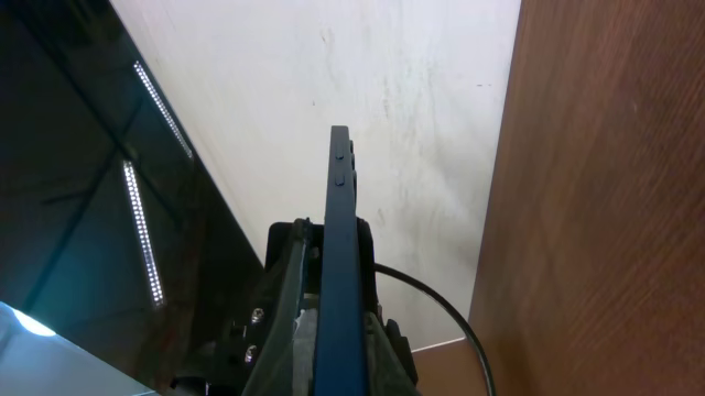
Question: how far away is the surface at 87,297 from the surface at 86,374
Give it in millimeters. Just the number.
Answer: 228

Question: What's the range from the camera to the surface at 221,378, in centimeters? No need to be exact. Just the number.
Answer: 18

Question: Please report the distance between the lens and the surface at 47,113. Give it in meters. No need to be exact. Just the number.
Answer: 0.67

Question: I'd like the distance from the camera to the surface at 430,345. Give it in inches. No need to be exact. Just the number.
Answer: 36

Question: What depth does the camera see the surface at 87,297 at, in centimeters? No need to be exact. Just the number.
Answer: 103

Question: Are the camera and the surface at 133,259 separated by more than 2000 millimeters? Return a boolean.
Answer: false

